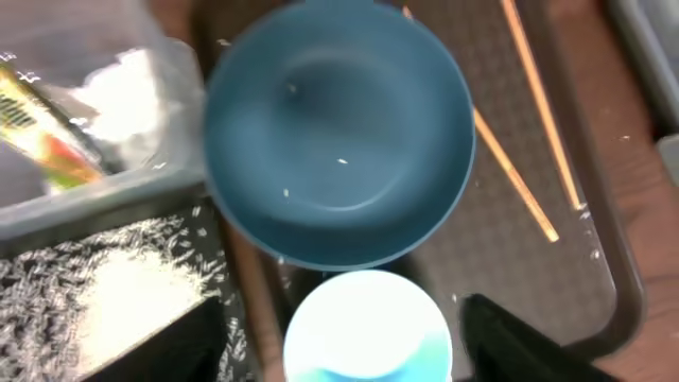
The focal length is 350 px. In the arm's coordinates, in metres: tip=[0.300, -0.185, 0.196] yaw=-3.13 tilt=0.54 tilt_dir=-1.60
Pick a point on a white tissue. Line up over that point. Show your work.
White tissue: at (121, 86)
Going straight down, the gripper lands at: (334, 256)
Offset right in the image ≈ -0.167 m
Offset up in the image ≈ 0.127 m
Image right, in the arm's axes = (cos(yaw), sin(yaw)) = (cos(-3.13), sin(-3.13)) = (-1.000, -0.012)
Image up, in the arm's axes = (-sin(yaw), cos(yaw)) = (0.012, -1.000)
Move = offset right × image right + offset up × image up = -0.167 × (-1.000, -0.012) + 0.127 × (0.012, -1.000) = (0.169, -0.125) m
Target = tip + move = (0.300, -0.185) + (0.169, -0.125) = (0.469, -0.310) m
Distance to move = √(0.169² + (-0.125)²) = 0.210 m
Lined up already (within 0.02 m)? 0.210 ≥ 0.02, so no
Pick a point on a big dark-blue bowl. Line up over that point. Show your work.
Big dark-blue bowl: at (340, 138)
Going straight down, the gripper lands at: (334, 256)
Offset right in the image ≈ 0.004 m
Offset up in the image ≈ 0.096 m
Image right, in the arm's axes = (cos(yaw), sin(yaw)) = (cos(-3.13), sin(-3.13)) = (-1.000, -0.012)
Image up, in the arm's axes = (-sin(yaw), cos(yaw)) = (0.012, -1.000)
Move = offset right × image right + offset up × image up = 0.004 × (-1.000, -0.012) + 0.096 × (0.012, -1.000) = (-0.003, -0.096) m
Target = tip + move = (0.300, -0.185) + (-0.003, -0.096) = (0.297, -0.281) m
Distance to move = √((-0.003)² + (-0.096)²) = 0.096 m
Lined up already (within 0.02 m)? 0.096 ≥ 0.02, so no
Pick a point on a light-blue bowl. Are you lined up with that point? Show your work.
Light-blue bowl: at (365, 331)
Going straight down, the gripper lands at: (334, 256)
Offset right in the image ≈ 0.027 m
Offset up in the image ≈ -0.064 m
Image right, in the arm's axes = (cos(yaw), sin(yaw)) = (cos(-3.13), sin(-3.13)) = (-1.000, -0.012)
Image up, in the arm's axes = (-sin(yaw), cos(yaw)) = (0.012, -1.000)
Move = offset right × image right + offset up × image up = 0.027 × (-1.000, -0.012) + (-0.064) × (0.012, -1.000) = (-0.028, 0.064) m
Target = tip + move = (0.300, -0.185) + (-0.028, 0.064) = (0.272, -0.121) m
Distance to move = √((-0.028)² + 0.064²) = 0.070 m
Lined up (within 0.02 m)? 0.070 ≥ 0.02, so no
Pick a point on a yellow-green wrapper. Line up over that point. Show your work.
Yellow-green wrapper: at (44, 134)
Going straight down, the gripper lands at: (334, 256)
Offset right in the image ≈ -0.207 m
Offset up in the image ≈ 0.083 m
Image right, in the arm's axes = (cos(yaw), sin(yaw)) = (cos(-3.13), sin(-3.13)) = (-1.000, -0.012)
Image up, in the arm's axes = (-sin(yaw), cos(yaw)) = (0.012, -1.000)
Move = offset right × image right + offset up × image up = -0.207 × (-1.000, -0.012) + 0.083 × (0.012, -1.000) = (0.208, -0.081) m
Target = tip + move = (0.300, -0.185) + (0.208, -0.081) = (0.508, -0.266) m
Distance to move = √(0.208² + (-0.081)²) = 0.223 m
Lined up already (within 0.02 m)? 0.223 ≥ 0.02, so no
